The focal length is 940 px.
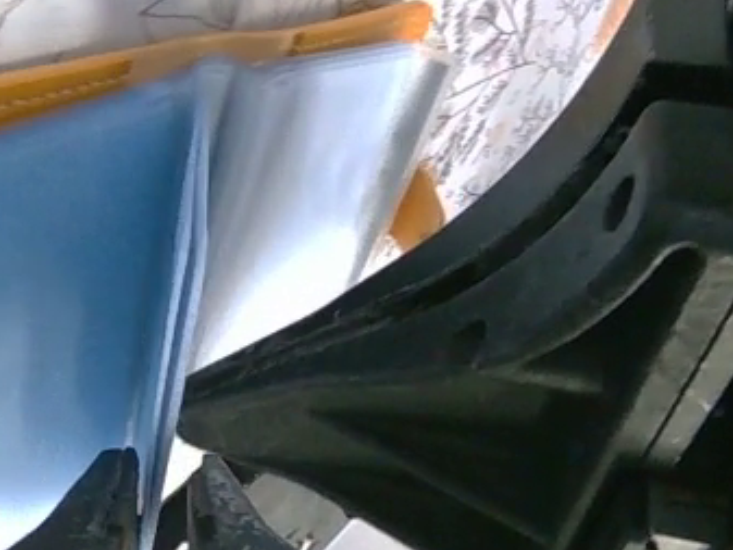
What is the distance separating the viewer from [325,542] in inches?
16.09

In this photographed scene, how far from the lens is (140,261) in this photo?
0.162m

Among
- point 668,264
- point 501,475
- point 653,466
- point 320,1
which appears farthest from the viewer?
point 320,1

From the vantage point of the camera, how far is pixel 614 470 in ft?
0.472

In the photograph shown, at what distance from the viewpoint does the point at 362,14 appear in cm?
20.5

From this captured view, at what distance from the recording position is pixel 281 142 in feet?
0.598

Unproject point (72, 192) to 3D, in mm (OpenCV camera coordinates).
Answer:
(-45, -13, 139)

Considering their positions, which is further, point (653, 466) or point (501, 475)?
point (501, 475)

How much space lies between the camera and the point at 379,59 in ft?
0.671

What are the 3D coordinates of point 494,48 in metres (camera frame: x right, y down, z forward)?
(0.036, -0.067, 0.298)

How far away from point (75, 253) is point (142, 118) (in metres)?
0.024

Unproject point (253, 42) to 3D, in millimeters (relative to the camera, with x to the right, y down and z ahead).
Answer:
(-21, -42, 171)

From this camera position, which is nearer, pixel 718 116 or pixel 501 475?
pixel 718 116

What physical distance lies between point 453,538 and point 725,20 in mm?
95

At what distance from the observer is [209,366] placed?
187mm

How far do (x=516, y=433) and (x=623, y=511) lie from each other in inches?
0.79

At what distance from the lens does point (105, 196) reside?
0.147 metres

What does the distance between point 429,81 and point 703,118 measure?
11.2cm

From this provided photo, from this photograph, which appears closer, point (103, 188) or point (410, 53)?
point (103, 188)

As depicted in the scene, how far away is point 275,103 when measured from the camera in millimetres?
176

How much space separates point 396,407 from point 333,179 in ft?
0.207

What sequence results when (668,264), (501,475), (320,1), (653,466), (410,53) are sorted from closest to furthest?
(668,264) < (653,466) < (501,475) < (320,1) < (410,53)

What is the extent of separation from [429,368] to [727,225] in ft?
0.168
